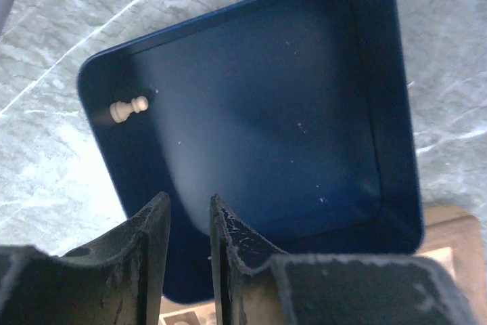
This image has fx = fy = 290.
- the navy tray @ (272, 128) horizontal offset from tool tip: 6.1 centimeters to the right
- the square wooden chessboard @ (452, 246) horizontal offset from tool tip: 19.5 centimeters to the right
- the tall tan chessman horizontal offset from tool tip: 5.5 centimeters to the left
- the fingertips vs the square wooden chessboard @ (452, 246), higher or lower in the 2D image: higher
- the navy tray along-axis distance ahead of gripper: 8.5 centimeters
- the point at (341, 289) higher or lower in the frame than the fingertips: lower
